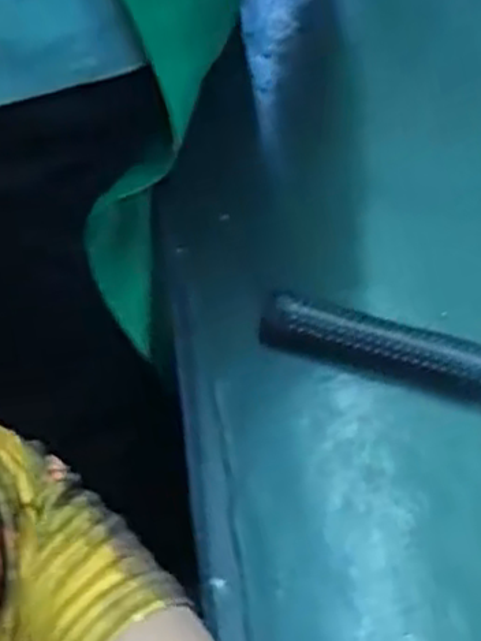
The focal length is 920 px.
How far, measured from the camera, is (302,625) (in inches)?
13.92

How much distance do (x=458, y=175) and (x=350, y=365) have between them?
5.96 inches

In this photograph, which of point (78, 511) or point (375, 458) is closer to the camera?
point (78, 511)

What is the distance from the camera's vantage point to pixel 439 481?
15.08 inches

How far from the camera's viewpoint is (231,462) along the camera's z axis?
1.306 ft

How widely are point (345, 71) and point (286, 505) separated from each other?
0.337 meters

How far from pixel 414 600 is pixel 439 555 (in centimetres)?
2.2

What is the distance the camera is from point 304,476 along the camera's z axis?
15.38 inches

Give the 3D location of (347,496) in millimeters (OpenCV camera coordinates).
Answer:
(46, 75, 385)

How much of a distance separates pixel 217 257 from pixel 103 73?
0.342 feet

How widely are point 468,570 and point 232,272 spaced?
0.610ft

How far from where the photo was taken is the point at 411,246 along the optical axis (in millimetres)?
468

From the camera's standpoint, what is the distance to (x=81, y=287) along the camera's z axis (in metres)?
0.539

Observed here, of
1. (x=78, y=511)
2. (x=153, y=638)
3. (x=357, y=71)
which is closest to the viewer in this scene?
(x=153, y=638)

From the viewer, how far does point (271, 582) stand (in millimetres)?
368

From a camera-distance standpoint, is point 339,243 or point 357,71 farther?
point 357,71

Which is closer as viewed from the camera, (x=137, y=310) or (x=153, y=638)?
(x=153, y=638)

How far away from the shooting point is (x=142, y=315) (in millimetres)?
551

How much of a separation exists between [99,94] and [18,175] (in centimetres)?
5.6

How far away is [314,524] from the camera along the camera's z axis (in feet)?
1.245

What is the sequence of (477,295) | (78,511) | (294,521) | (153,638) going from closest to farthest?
(153,638) → (78,511) → (294,521) → (477,295)

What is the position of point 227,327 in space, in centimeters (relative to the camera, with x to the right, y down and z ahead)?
(-0.6, 0.3, 43.8)

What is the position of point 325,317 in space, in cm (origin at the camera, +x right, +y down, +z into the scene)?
(3.9, -0.1, 42.0)
